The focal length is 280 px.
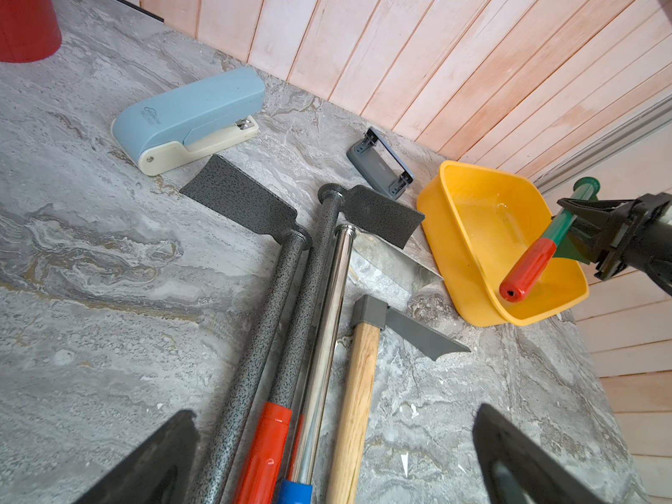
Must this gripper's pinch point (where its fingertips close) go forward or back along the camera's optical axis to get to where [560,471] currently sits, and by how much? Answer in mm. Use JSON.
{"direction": "back", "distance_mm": 29}

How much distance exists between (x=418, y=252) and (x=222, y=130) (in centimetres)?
30.0

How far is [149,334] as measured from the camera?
0.722 ft

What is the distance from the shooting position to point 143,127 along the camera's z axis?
23.9cm

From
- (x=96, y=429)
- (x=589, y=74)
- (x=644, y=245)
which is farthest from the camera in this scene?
(x=589, y=74)

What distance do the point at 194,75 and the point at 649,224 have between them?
0.558m

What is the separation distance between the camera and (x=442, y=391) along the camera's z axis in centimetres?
34.3

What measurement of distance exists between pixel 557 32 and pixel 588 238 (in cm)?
33.2

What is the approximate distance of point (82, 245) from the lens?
0.221 metres

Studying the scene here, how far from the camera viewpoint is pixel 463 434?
332 millimetres

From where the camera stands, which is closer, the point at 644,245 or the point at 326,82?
the point at 644,245

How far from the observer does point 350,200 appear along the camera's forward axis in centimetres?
34.8

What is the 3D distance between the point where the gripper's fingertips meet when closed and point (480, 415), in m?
0.047

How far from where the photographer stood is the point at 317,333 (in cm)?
27.2

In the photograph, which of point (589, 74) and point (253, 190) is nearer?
point (253, 190)

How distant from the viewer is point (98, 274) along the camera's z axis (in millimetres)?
219

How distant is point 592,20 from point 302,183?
0.537 metres

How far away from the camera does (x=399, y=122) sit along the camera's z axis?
56.9cm

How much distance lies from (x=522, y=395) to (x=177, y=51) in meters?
0.638

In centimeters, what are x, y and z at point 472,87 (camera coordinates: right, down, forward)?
(25.3, -28.4, 53.2)

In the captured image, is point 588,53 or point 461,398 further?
point 588,53

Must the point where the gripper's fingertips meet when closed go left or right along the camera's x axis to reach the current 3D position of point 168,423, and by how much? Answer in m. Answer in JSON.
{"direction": "left", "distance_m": 0.049}

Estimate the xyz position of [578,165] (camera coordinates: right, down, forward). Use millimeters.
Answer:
(583, -195, 689)

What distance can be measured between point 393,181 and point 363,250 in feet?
0.469

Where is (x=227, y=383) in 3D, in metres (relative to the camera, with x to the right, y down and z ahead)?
(-0.091, 0.103, 0.233)

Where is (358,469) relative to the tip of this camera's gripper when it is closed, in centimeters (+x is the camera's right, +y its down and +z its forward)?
(1.9, 12.0, 14.2)

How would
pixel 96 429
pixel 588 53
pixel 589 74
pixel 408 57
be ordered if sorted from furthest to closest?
pixel 589 74 > pixel 588 53 > pixel 408 57 > pixel 96 429
